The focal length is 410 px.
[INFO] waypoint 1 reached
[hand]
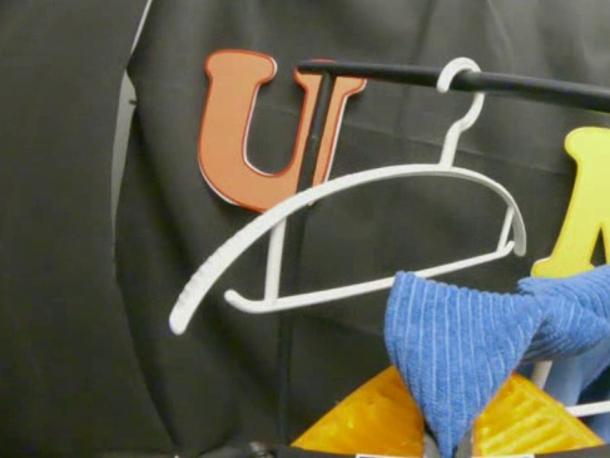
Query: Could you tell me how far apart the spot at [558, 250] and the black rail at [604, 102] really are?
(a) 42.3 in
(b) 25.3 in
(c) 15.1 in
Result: (c)
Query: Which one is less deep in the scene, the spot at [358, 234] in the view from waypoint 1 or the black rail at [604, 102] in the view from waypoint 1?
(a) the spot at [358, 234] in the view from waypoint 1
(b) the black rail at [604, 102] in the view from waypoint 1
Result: (b)
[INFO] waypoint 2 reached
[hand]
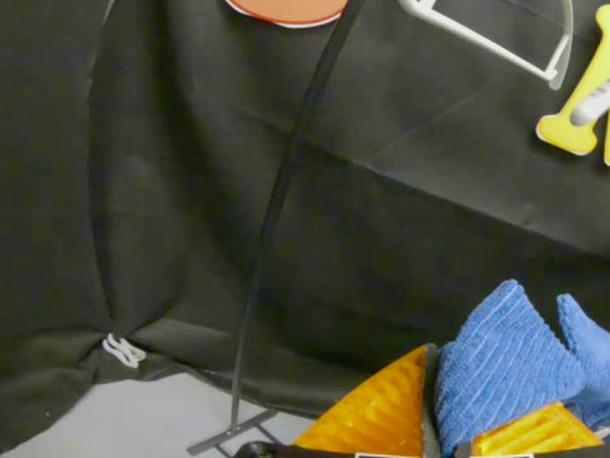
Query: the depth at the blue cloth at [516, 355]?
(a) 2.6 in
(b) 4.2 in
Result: (b)
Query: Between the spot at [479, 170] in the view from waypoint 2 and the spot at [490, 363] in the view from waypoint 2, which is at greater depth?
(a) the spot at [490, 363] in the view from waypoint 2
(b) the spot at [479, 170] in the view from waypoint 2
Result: (b)
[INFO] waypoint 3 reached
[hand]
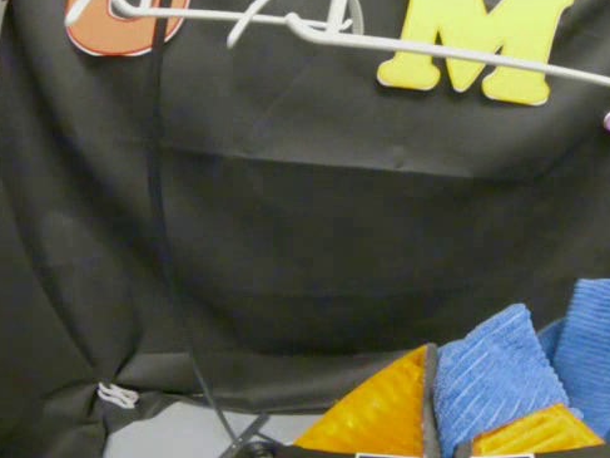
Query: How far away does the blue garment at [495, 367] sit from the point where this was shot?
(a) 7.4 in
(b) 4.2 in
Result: (b)
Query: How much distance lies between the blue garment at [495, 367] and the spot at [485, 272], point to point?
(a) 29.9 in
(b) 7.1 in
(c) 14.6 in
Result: (a)
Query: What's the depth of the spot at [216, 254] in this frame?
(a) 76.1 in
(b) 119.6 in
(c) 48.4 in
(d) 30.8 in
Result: (d)
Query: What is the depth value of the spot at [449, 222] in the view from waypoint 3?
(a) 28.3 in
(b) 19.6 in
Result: (a)
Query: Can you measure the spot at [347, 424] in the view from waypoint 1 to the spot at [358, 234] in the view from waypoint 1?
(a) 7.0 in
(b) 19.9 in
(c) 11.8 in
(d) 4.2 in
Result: (b)
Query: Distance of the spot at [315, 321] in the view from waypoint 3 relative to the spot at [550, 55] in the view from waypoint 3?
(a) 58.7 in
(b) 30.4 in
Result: (b)
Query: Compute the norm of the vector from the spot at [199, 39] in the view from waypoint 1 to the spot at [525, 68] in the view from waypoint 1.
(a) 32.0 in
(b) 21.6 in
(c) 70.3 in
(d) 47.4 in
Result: (b)
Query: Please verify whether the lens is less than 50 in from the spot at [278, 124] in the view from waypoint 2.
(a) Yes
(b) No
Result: (a)
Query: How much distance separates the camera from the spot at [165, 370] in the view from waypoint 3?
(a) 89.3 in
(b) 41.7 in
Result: (b)
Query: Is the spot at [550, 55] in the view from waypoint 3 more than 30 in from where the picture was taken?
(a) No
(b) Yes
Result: (a)
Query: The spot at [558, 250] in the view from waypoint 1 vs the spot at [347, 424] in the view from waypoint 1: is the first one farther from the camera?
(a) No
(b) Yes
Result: (b)
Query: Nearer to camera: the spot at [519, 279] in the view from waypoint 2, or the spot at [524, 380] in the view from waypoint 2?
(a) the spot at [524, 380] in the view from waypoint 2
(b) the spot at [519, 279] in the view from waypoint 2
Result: (a)
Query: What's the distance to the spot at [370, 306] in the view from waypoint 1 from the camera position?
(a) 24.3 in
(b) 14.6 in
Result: (a)
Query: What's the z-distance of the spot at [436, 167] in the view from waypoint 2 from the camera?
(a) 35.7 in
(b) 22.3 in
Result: (b)
